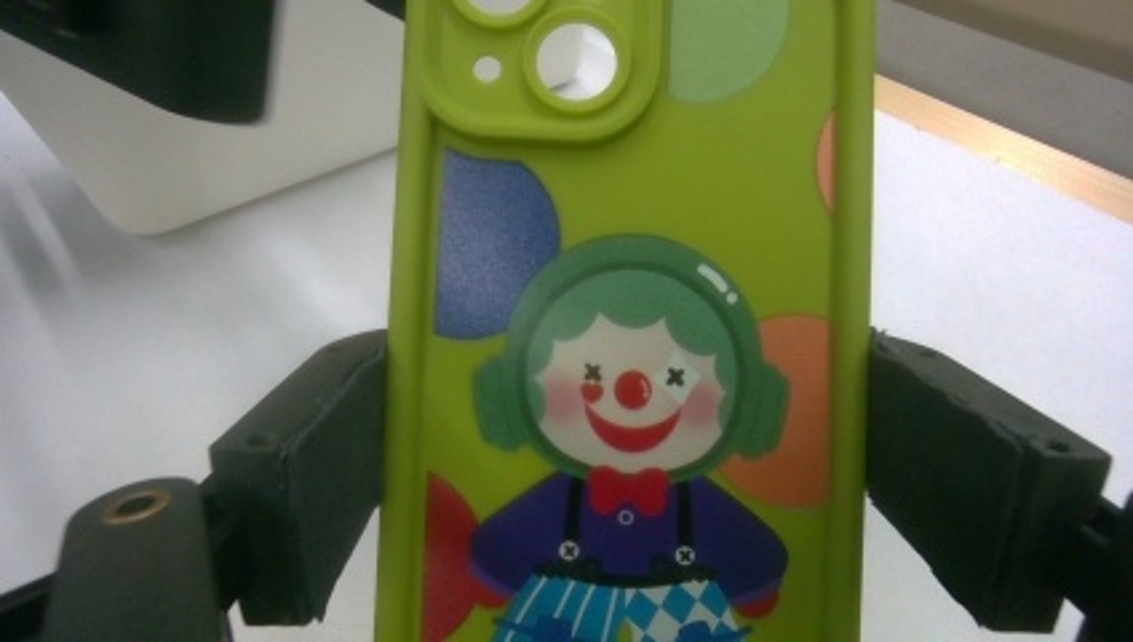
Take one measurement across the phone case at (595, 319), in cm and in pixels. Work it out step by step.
Real size: about 6.6 cm
Edge pixels: (392, 315), (868, 326)
Apparent size = sqrt((868 - 392)^2 + (326 - 315)^2) = 476 px
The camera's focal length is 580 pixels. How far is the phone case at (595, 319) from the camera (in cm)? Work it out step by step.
Depth = focal length * real size / apparent size = 580 * 6.6 / 476 = 8.0 cm
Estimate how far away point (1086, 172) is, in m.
0.353
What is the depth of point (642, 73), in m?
0.081
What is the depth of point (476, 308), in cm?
8.2
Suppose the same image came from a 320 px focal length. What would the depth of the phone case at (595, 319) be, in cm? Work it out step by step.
Depth = focal length * real size / apparent size = 320 * 6.6 / 476 = 4.4 cm
